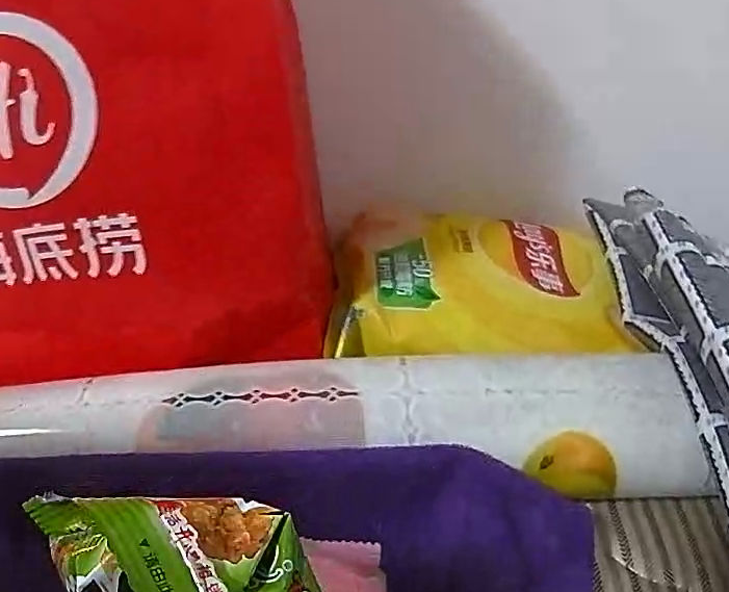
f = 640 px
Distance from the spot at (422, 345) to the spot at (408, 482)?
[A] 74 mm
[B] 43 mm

A

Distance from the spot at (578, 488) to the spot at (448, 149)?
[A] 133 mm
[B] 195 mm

B

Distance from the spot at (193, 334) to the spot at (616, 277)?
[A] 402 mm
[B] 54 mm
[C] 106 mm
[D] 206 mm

D

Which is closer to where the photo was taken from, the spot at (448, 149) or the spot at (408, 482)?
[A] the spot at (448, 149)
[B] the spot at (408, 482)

B

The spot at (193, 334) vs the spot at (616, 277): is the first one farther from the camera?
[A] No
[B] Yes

A

